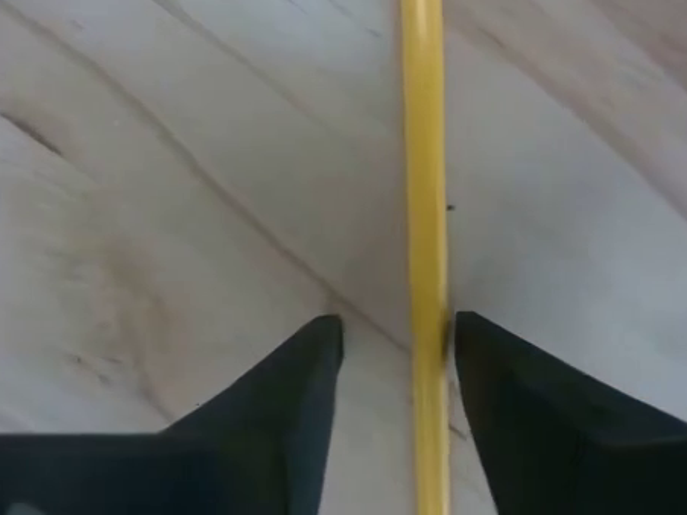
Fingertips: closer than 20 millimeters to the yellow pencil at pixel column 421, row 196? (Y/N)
N

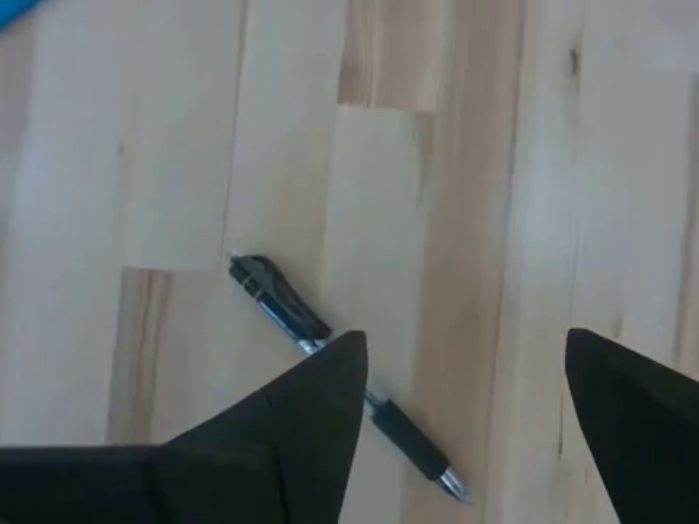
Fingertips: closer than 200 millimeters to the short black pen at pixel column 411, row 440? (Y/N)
Y

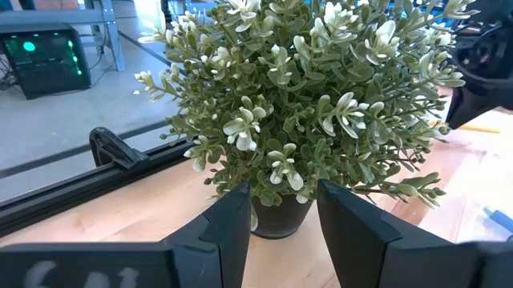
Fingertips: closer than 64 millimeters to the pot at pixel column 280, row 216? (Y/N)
N

